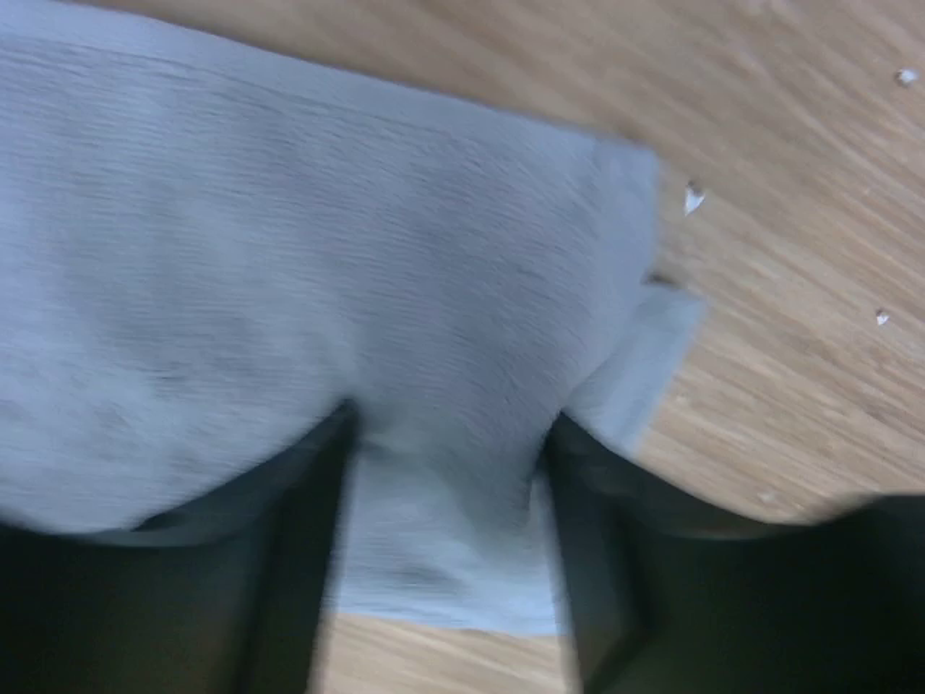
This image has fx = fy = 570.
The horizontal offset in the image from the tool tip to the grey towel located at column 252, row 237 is 1.9 inches left.
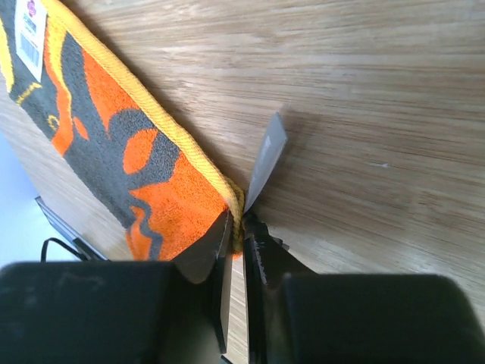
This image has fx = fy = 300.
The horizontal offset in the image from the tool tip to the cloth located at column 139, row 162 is 2.4 inches left.
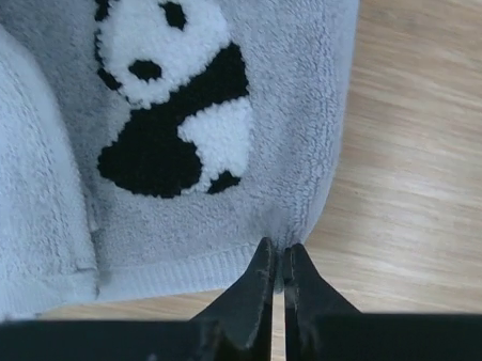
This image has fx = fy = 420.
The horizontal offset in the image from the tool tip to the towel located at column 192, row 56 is 1.0 inches left.
